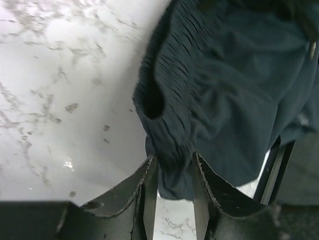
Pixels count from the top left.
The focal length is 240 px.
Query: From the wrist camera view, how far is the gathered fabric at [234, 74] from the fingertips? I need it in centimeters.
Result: Around 13.6 centimeters
